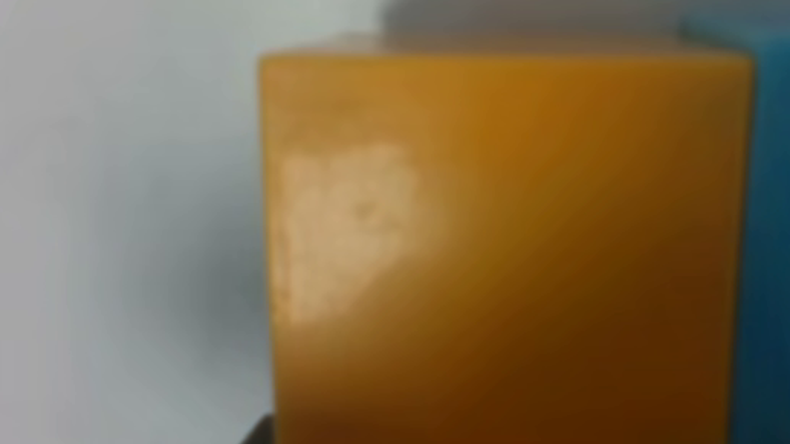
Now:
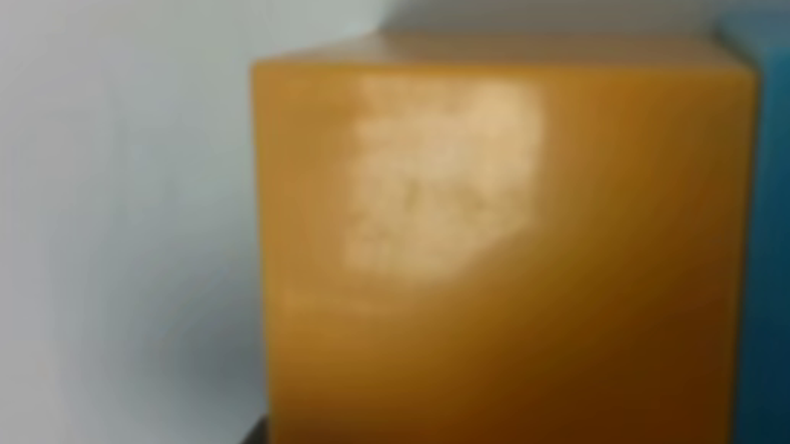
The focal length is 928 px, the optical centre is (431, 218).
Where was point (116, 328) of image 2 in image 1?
[106, 324]
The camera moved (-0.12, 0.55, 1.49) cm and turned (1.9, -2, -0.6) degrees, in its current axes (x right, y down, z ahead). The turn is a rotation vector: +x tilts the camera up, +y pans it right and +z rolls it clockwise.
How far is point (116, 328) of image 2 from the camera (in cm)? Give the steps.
Match in image 1: (106, 324)
Lens distortion: small
Without the rotation = (106, 324) rotated by (-1.9, 2, 0.6) degrees = (139, 351)
Shift in x = 139 − 116 = 23 px
Pixels from centre = 139 − 431 = -292 px
Depth = (focal length × move right − pixels from centre × move ahead) ÷ shift = (928 × (-0.12) − (-292) × 1.49) ÷ 23 = (-111.36 − (-435.08)) ÷ 23 = 323.72 ÷ 23 = 14.1 cm
